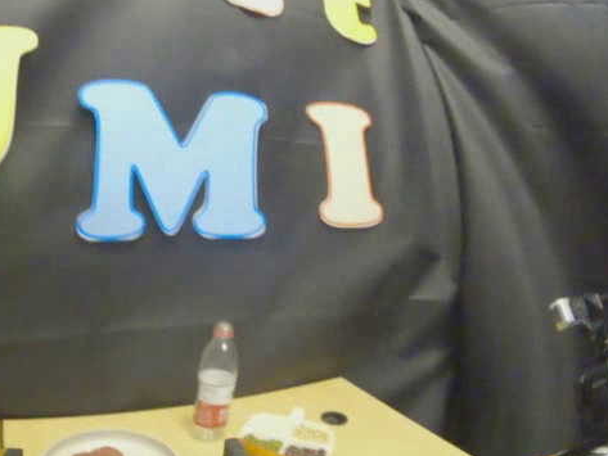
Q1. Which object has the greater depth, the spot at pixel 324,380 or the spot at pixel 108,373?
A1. The spot at pixel 324,380.

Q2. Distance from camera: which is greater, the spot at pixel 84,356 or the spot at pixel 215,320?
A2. The spot at pixel 215,320.

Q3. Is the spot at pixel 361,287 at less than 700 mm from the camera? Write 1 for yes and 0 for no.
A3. 0

